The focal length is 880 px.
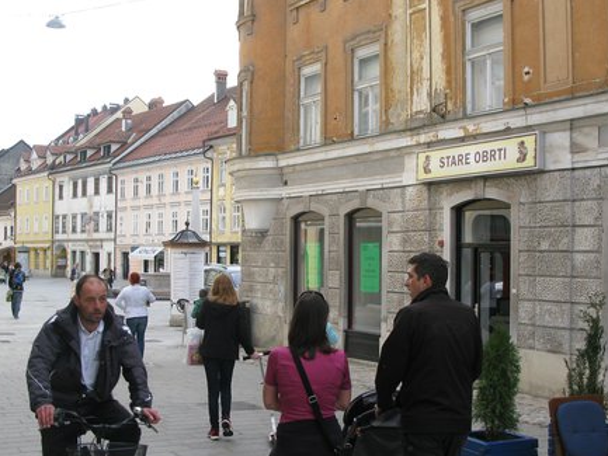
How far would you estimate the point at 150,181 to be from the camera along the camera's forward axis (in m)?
62.0

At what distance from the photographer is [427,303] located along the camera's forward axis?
4705 millimetres

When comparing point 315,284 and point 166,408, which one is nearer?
point 166,408

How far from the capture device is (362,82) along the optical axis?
17.2 metres

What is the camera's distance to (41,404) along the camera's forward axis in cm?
467

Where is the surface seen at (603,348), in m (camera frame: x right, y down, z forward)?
(2.48, 1.00, 7.27)

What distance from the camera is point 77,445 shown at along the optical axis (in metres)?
4.92

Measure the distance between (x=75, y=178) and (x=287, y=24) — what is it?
58168 mm

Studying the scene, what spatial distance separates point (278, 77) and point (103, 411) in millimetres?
14862

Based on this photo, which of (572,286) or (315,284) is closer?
(572,286)

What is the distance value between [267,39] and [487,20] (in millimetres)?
6319

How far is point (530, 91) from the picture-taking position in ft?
43.2

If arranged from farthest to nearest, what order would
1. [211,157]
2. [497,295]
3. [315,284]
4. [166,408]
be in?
[211,157], [315,284], [497,295], [166,408]

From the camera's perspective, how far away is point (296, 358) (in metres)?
4.71

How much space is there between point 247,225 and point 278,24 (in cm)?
447

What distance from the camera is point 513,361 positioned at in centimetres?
633

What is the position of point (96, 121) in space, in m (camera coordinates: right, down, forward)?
(-18.61, -9.54, 79.63)

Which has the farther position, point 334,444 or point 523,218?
point 523,218

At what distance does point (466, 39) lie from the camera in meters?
14.6

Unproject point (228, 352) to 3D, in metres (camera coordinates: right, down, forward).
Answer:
(-0.79, 1.31, 9.22)

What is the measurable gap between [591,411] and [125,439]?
10.7 feet

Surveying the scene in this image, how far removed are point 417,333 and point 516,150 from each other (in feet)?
29.5

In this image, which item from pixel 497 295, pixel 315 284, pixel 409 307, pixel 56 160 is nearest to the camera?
pixel 409 307
